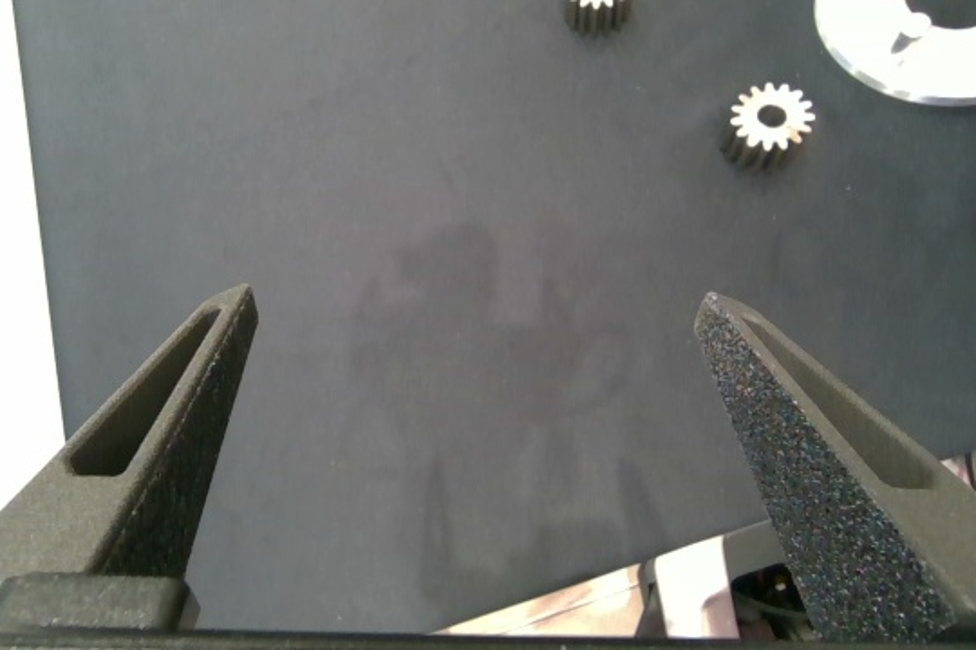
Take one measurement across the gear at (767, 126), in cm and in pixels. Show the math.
True size ≈ 3.6 cm
Edges: (733, 117), (801, 136)
Size in pixels = √((801 − 733)² + (136 − 117)²) = 71 px
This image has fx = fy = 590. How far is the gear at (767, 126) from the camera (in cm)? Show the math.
Depth = focal length × true size / size in pixels = 590 × 3.6 / 71 = 29.9 cm
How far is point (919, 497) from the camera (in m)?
0.075
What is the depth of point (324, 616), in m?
0.317
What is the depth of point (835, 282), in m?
0.313
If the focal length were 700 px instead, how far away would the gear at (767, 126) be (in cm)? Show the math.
Depth = focal length × true size / size in pixels = 700 × 3.6 / 71 = 35.5 cm
